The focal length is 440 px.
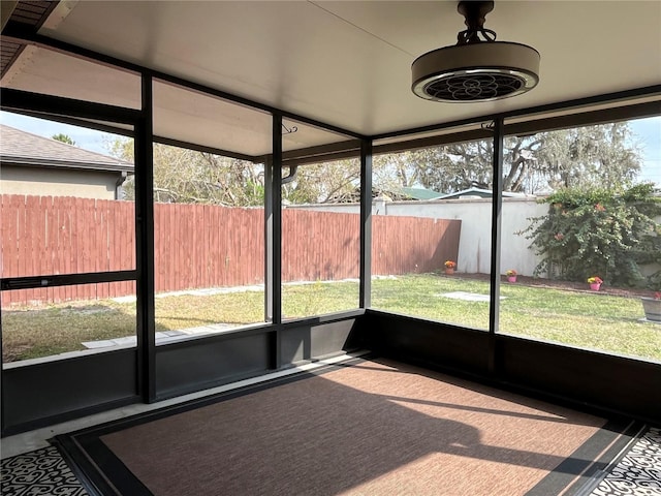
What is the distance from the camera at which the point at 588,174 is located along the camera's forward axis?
9062mm

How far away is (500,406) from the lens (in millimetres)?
3260

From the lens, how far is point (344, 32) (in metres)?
2.34

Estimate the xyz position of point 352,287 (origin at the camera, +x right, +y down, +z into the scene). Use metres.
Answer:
(0.28, 0.49, 5.43)

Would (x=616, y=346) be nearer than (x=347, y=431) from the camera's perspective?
No

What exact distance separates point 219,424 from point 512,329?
4581mm

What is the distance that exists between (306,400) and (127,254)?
1666 millimetres

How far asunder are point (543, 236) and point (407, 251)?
8.11ft

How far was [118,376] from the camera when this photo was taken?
3.02 meters

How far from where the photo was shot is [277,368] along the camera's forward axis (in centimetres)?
393

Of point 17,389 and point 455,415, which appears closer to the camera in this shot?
point 17,389

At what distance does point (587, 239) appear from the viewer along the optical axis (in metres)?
7.60

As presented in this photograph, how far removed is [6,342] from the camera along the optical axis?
262cm

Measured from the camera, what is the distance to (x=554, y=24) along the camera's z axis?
2.16m

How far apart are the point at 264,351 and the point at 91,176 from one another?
1.99 metres

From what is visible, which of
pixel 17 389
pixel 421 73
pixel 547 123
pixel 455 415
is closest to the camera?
pixel 421 73

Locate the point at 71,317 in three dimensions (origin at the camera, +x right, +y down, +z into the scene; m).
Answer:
(-1.76, 0.47, 2.97)

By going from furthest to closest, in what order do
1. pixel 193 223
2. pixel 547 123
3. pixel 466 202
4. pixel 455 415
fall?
pixel 466 202
pixel 193 223
pixel 547 123
pixel 455 415

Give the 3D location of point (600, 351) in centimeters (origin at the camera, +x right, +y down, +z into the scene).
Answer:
(199, 76, 322)

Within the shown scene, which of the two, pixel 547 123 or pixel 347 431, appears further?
pixel 547 123

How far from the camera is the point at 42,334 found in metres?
2.82

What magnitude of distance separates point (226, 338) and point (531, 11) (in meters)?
3.01

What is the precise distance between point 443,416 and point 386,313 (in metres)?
1.67
